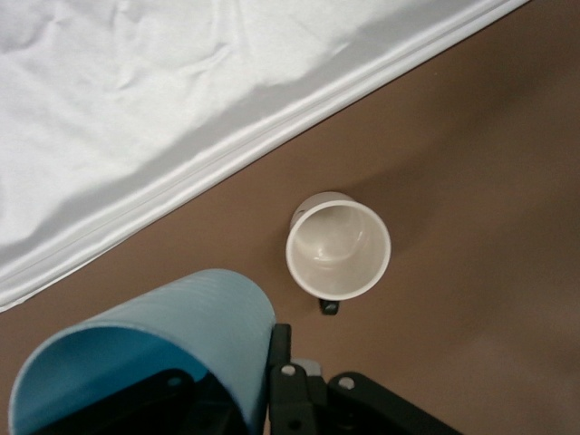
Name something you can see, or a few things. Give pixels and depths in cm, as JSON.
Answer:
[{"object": "cup", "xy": [154, 363], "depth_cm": 16.1}]

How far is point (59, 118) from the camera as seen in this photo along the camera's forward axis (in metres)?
0.369

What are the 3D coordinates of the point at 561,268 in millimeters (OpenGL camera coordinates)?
(322, -57, -418)

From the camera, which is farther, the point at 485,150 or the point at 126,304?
the point at 485,150

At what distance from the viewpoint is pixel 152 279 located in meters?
0.413

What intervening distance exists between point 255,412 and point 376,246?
0.261 metres

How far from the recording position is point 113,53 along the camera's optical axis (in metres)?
0.355

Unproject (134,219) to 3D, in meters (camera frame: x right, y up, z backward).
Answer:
(-0.177, 0.002, -0.391)

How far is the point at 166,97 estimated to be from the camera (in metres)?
0.364

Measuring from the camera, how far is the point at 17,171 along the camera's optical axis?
1.246 feet

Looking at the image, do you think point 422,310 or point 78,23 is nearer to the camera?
point 78,23

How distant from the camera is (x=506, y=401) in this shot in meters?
0.460

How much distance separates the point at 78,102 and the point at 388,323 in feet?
1.406

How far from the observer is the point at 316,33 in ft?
1.152

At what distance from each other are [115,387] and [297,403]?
0.088 m

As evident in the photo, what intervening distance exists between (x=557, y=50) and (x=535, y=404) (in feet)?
1.425

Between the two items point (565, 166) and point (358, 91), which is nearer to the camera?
point (358, 91)

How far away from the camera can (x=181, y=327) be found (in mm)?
97
